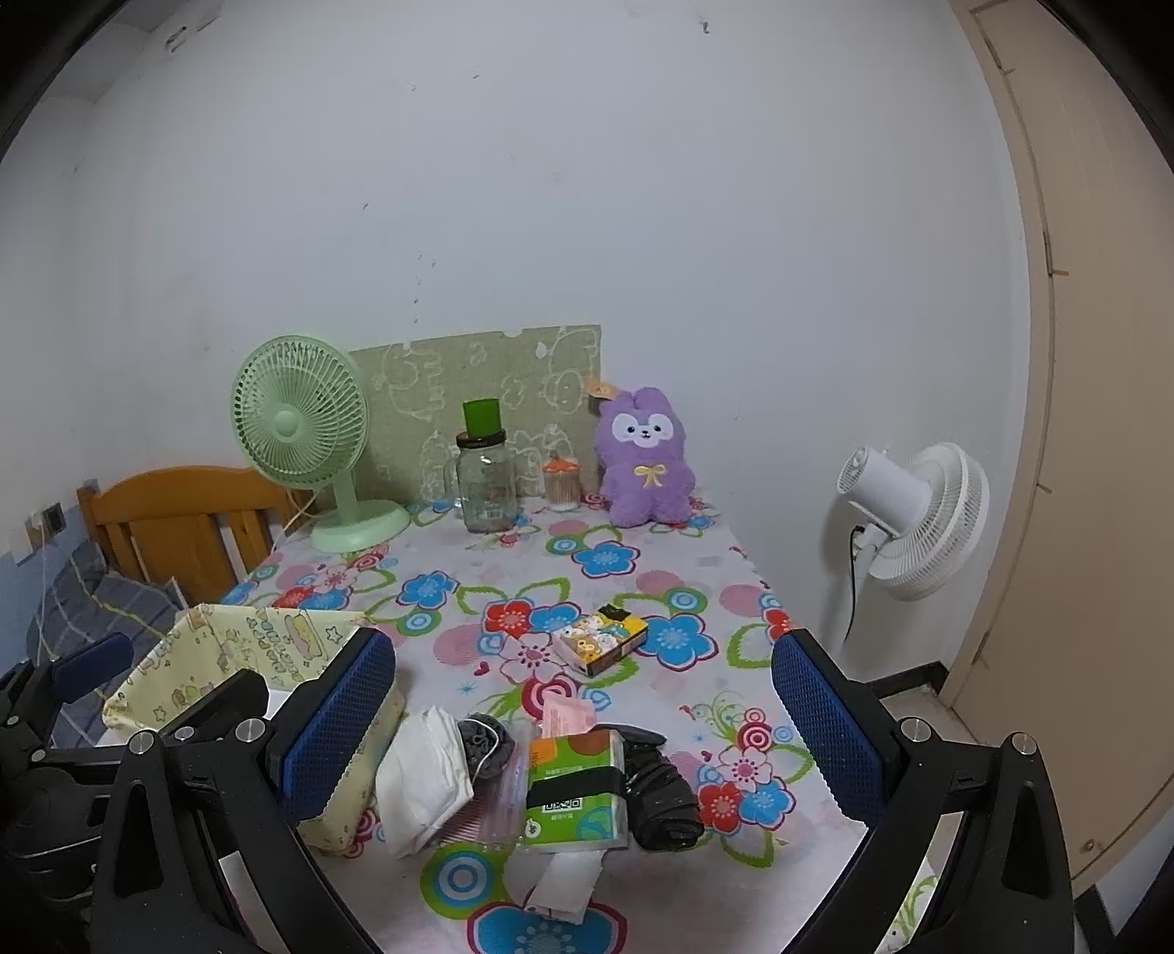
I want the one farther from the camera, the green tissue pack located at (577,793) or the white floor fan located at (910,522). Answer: the white floor fan
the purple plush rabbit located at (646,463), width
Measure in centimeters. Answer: approximately 12.7 cm
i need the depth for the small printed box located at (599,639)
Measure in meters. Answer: approximately 0.379 m
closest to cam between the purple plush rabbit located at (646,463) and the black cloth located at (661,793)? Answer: the black cloth
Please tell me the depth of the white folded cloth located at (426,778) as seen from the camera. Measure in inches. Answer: approximately 8.2 in
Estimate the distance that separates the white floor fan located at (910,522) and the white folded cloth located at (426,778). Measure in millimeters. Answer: approximately 756 mm
